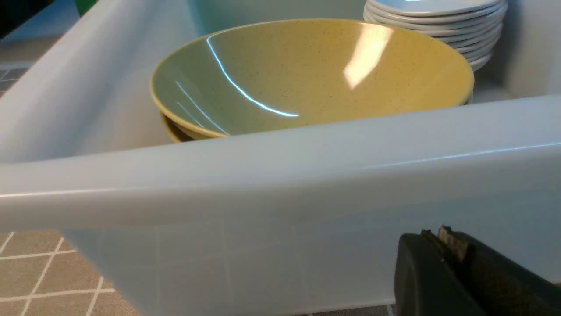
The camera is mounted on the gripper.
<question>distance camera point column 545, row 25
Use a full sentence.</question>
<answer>The distance between the lens and point column 545, row 25 is 0.353 m.</answer>
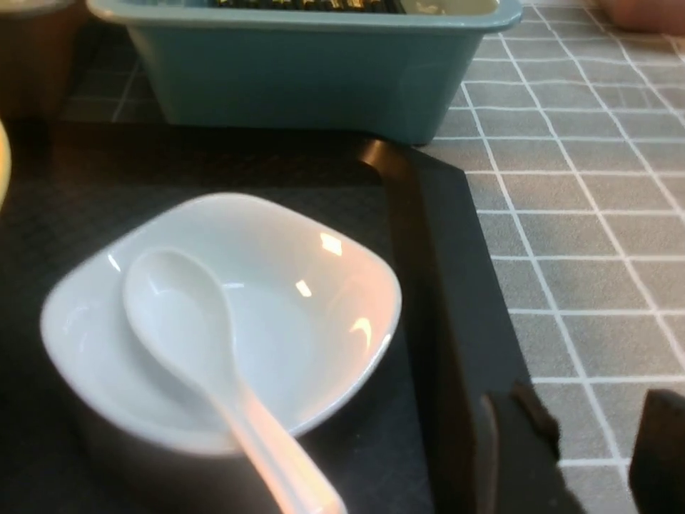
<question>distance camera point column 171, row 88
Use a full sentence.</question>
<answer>The distance between the lens and point column 171, row 88 is 0.367 m.</answer>
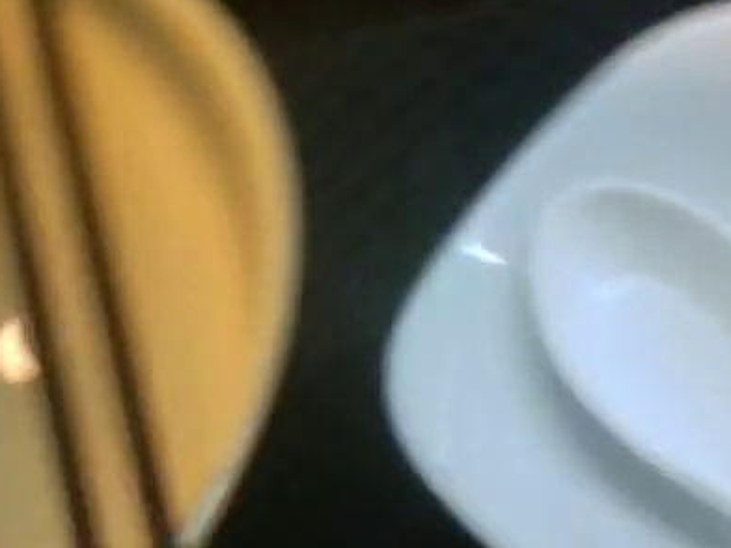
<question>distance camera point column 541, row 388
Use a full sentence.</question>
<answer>The distance between the lens and point column 541, row 388 is 0.323 m.</answer>
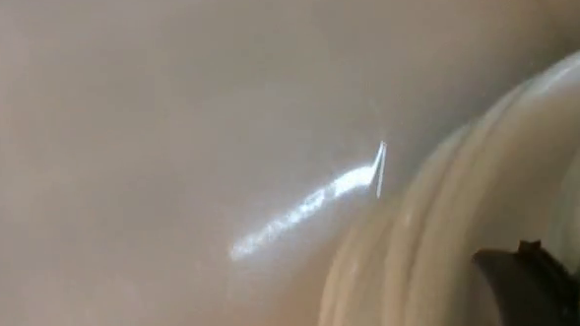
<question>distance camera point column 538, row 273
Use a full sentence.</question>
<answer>The distance between the lens and point column 538, row 273 is 0.115 m.</answer>
